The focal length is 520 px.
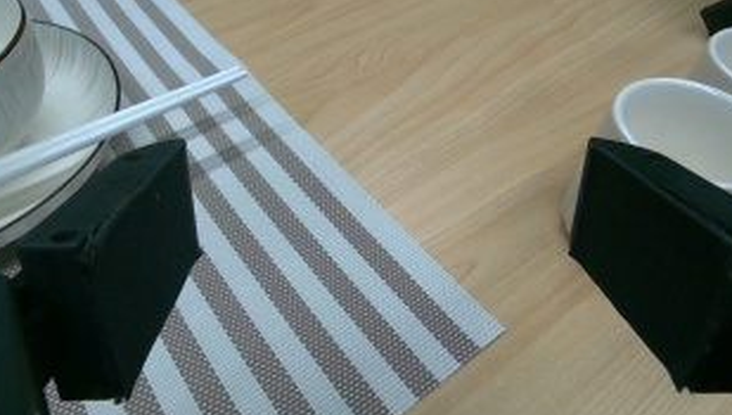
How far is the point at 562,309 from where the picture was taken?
0.742 feet

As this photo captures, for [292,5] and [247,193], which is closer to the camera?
[247,193]

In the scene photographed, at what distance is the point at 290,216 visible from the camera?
0.250 metres

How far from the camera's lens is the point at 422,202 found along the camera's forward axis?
0.856 ft

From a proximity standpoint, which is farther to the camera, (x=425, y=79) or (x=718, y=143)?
(x=425, y=79)

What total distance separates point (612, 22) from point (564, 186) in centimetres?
18.3

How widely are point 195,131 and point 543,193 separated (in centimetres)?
19.2

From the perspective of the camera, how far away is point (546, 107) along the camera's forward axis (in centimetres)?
31.2

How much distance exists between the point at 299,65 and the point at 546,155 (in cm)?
16.2

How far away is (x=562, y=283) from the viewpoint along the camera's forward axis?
23.5 cm

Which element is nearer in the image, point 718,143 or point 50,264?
point 50,264

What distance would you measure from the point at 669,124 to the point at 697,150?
0.65 inches

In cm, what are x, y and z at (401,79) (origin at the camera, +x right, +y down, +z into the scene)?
(2.2, -8.1, 32.4)

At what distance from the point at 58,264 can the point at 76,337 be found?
1.1 cm

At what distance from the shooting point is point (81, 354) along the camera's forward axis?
70 millimetres

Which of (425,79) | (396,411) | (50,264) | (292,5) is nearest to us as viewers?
(50,264)

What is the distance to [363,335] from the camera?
0.701 ft

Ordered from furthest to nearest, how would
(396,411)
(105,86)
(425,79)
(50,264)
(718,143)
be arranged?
(425,79), (105,86), (718,143), (396,411), (50,264)

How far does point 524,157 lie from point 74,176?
227 mm

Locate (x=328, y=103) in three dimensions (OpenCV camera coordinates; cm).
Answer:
(-2.3, -6.3, 30.7)

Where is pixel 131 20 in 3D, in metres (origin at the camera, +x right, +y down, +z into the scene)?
(-0.166, -0.132, 0.354)

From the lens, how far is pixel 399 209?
0.257 metres

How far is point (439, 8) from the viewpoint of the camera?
15.02 inches
